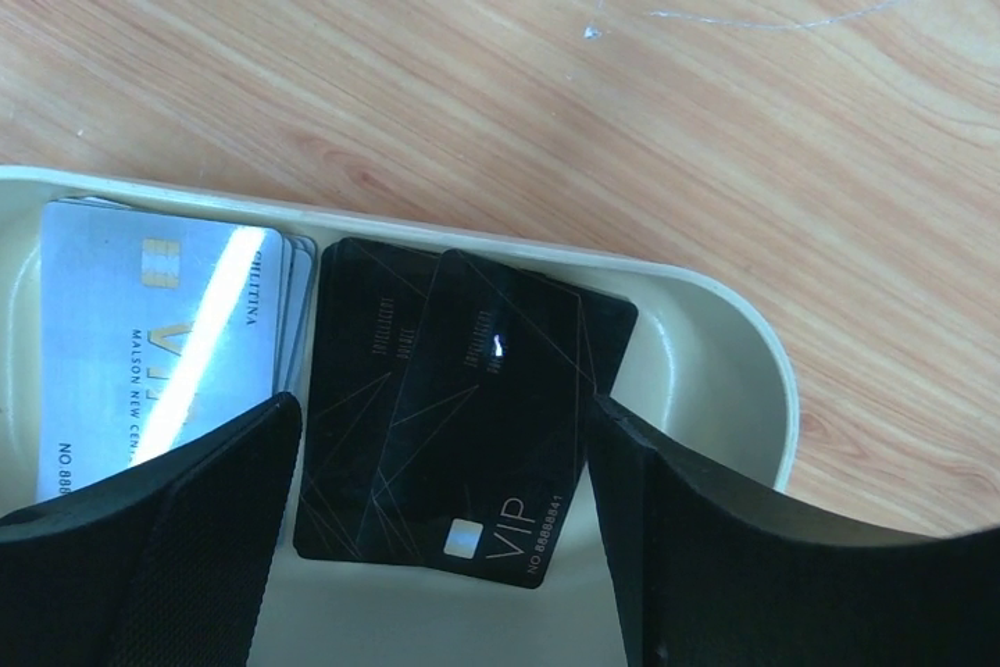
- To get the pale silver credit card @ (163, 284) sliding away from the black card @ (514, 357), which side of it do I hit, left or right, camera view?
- right
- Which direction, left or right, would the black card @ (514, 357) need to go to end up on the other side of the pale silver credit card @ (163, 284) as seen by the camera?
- left
